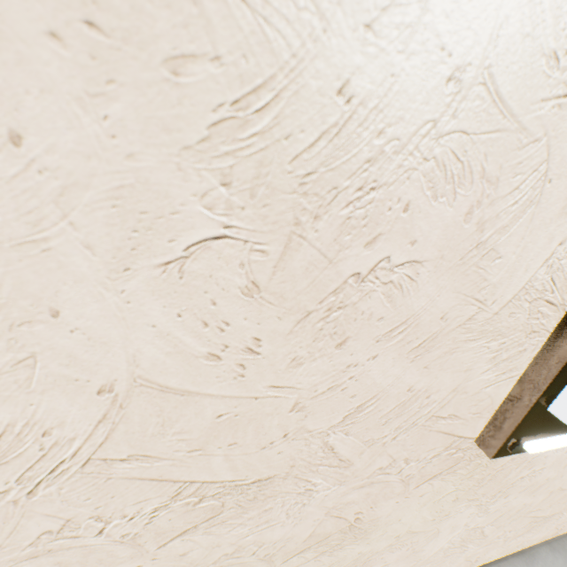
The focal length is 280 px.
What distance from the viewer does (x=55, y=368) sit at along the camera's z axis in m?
0.37

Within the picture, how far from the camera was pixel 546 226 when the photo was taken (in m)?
0.50

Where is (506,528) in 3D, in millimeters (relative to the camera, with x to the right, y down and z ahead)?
(1075, 1181, 1367)

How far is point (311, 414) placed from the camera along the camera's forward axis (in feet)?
1.83

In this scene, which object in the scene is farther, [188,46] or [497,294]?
[497,294]

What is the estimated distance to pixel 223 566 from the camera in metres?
0.75

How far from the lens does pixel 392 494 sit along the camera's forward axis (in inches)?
32.8

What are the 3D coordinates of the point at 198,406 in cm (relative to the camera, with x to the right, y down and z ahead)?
(-14, 20, 47)

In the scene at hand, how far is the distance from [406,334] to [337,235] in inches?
10.2

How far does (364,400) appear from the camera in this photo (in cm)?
58

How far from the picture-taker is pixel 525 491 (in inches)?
46.3

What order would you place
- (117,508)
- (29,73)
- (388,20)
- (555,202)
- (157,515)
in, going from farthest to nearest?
(157,515)
(117,508)
(555,202)
(388,20)
(29,73)

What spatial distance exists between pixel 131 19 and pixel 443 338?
64 centimetres

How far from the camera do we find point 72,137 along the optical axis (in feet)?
0.88

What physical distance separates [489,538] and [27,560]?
1.84 metres

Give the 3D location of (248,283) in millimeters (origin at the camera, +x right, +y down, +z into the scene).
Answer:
(-48, 1, 389)

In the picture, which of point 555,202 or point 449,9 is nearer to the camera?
point 449,9

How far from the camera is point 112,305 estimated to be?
351 millimetres

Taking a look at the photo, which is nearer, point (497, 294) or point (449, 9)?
point (449, 9)

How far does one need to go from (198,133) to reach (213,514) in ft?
2.44

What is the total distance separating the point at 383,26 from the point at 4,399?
63 cm

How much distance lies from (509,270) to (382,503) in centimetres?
76

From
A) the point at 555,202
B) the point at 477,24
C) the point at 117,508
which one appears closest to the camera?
the point at 477,24
